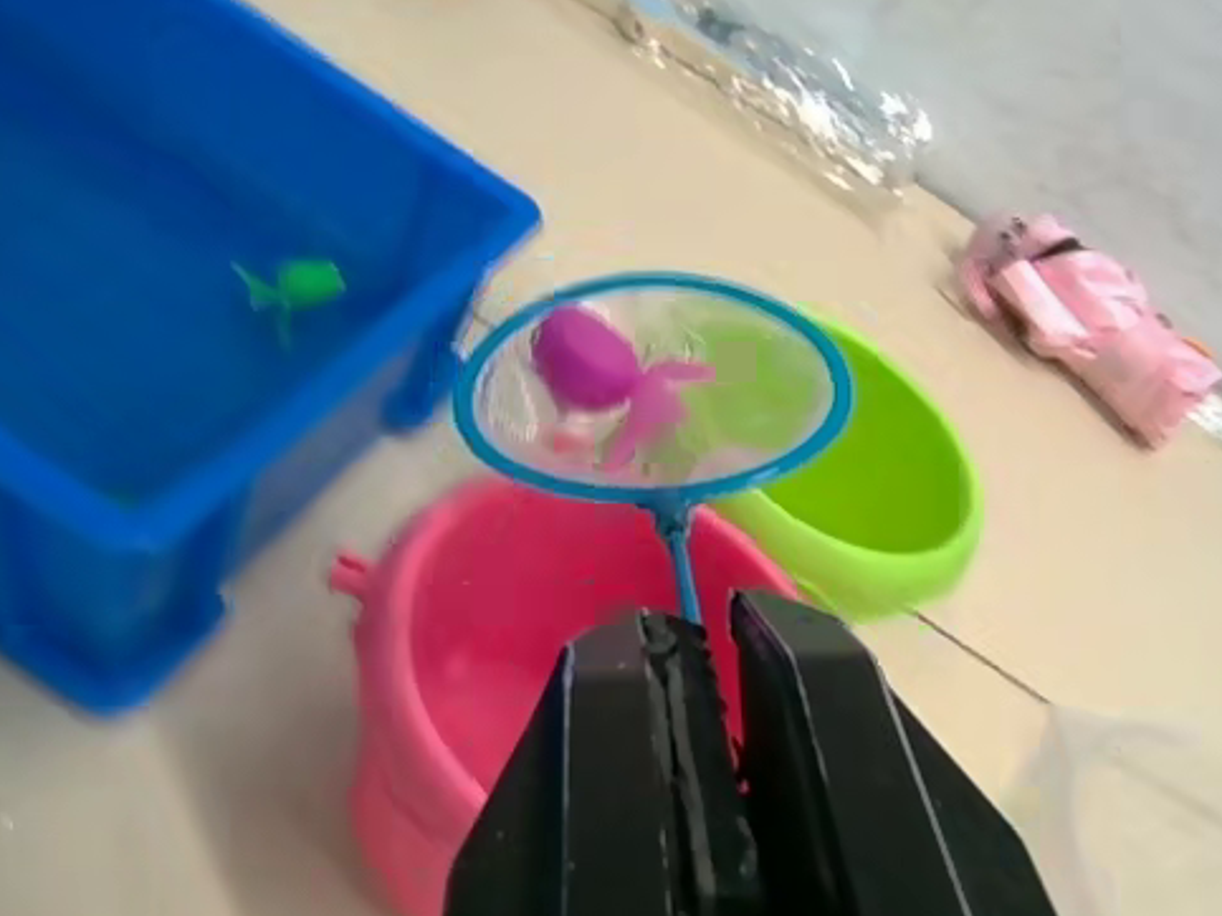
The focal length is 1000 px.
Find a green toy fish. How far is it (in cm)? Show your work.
Location: (307, 282)
Edges: (257, 308), (320, 261)
Size in the image = sqrt((320 - 257)^2 + (308 - 261)^2) = 79 px
Physical size ≈ 3.0 cm
Distance from the camera = focal length * physical size / size in the image = 1000 * 3.0 / 79 = 38.0 cm
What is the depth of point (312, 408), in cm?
25.9
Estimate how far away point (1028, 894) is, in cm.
6.0
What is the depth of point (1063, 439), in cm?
63.9
